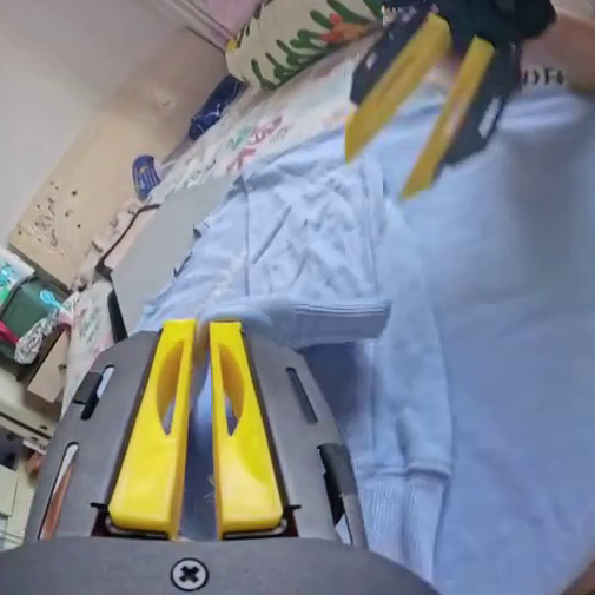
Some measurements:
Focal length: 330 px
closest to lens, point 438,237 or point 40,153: Point 438,237
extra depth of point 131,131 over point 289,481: 6 ft
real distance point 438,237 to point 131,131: 8 ft
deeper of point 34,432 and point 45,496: Point 34,432
